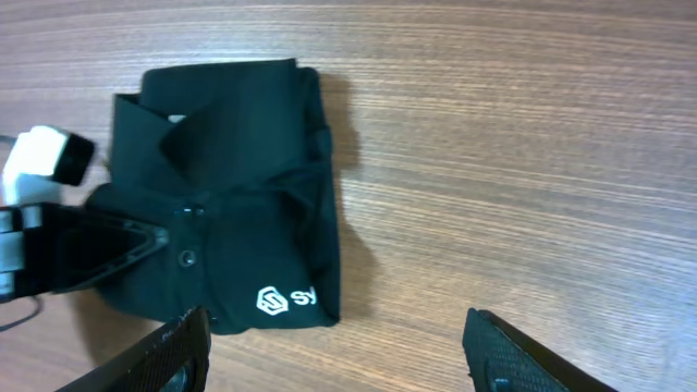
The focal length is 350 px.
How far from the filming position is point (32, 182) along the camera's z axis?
0.868 ft

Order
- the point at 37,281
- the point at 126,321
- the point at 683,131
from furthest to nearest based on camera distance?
1. the point at 126,321
2. the point at 37,281
3. the point at 683,131

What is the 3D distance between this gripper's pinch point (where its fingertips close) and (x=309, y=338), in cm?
20.3

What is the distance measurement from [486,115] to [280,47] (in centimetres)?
16.9

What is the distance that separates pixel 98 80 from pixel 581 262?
441 mm

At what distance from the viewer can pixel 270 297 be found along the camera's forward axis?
9.88 inches

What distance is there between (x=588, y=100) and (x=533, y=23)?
0.062 meters

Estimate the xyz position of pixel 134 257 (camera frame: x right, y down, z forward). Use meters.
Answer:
(-0.161, 0.048, 0.269)

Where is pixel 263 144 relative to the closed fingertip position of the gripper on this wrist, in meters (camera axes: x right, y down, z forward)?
(-0.057, -0.070, 0.150)

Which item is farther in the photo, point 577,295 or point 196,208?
point 196,208

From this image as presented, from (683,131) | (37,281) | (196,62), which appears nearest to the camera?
(683,131)

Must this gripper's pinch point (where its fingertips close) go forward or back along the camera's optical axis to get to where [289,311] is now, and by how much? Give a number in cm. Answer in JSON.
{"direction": "forward", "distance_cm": 15.7}

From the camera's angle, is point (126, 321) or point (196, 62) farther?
point (126, 321)

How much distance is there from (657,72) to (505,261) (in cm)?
14.6

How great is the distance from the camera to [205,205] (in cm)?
26.7

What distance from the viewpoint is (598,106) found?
22.1 centimetres

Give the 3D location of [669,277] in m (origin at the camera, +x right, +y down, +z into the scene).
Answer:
(0.195, 0.049, 0.211)

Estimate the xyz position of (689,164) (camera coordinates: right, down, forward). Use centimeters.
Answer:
(20.4, -1.8, 20.7)

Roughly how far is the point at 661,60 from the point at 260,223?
275 mm

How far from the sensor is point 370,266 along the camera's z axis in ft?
0.870

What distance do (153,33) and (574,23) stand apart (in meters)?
0.343

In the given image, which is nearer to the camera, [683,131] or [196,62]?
[683,131]

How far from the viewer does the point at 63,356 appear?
362 millimetres

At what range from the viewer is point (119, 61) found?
33.7cm

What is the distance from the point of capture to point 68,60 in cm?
35.8

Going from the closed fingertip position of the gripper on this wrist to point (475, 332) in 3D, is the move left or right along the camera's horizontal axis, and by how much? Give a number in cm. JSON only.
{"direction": "right", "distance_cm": 3.3}

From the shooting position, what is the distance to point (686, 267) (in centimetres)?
20.8
